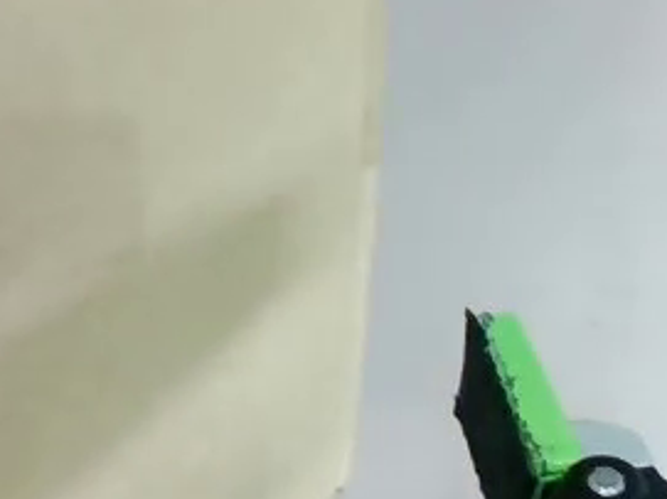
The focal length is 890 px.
- distance camera to the spot at (57, 92): 11.6 centimeters
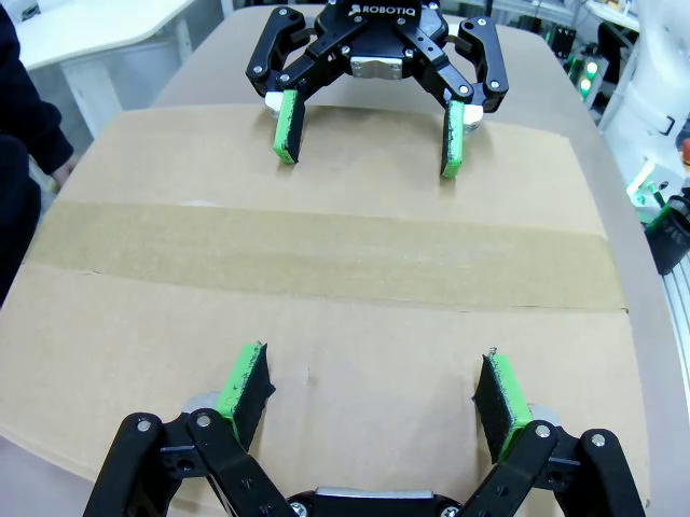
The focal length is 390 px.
- distance camera to the spot at (161, 51): 107.3 centimeters
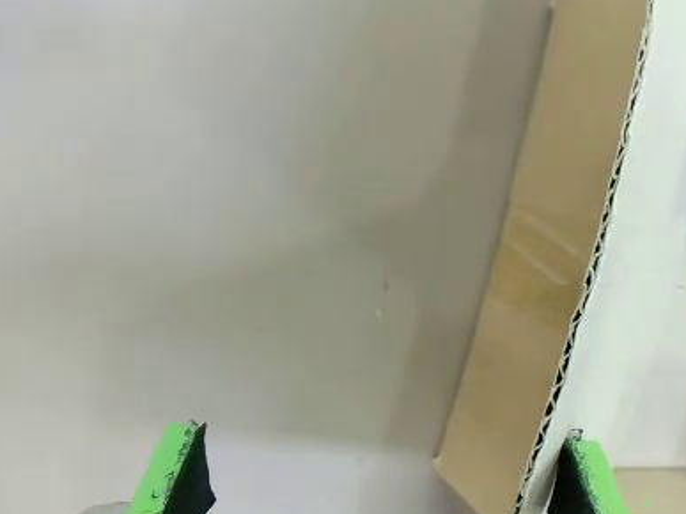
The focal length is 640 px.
- distance camera to the spot at (172, 100): 25.3 centimeters
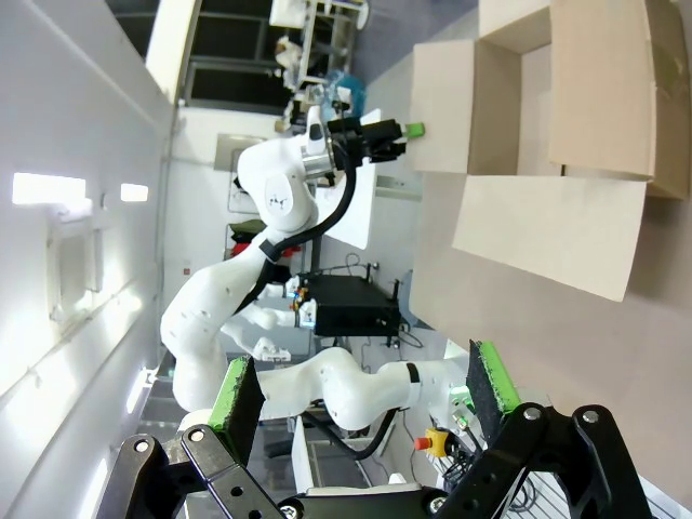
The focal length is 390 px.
- distance camera to the spot at (80, 173): 243.4 centimeters
